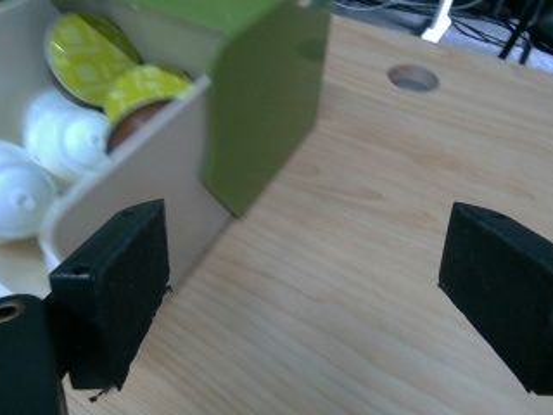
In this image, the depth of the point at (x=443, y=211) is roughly 10.5in.
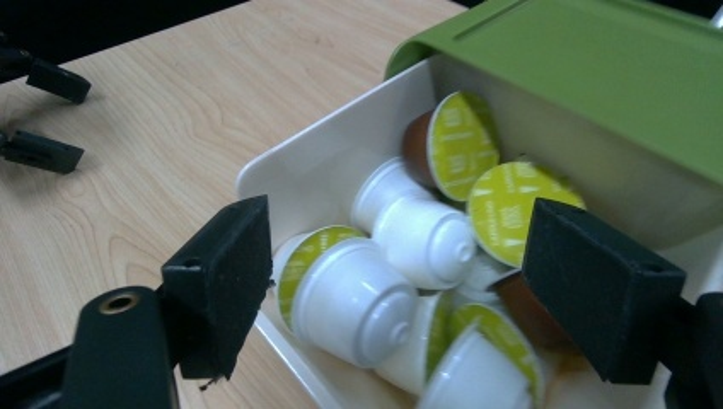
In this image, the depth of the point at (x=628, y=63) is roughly 6.6in.
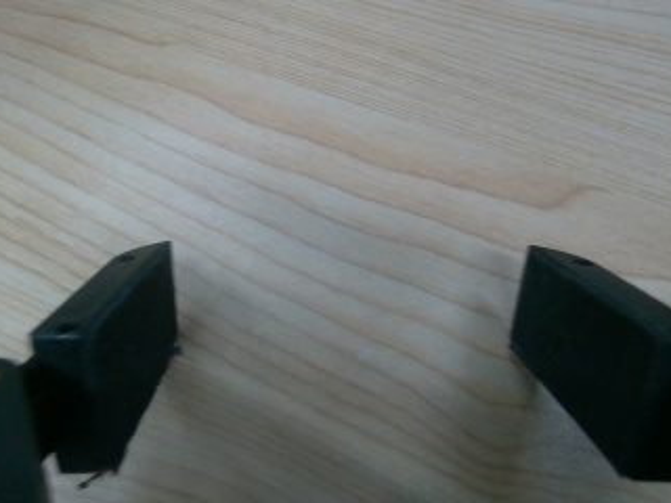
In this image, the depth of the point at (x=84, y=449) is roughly 2.4in.
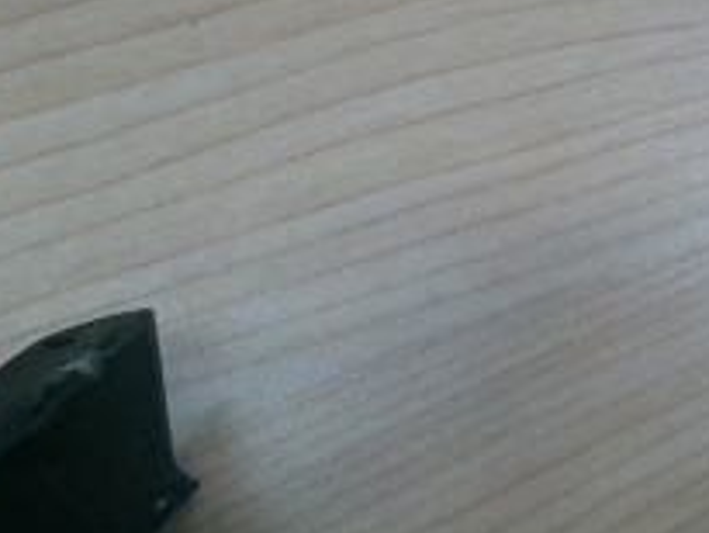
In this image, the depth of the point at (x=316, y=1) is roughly 5.5in.
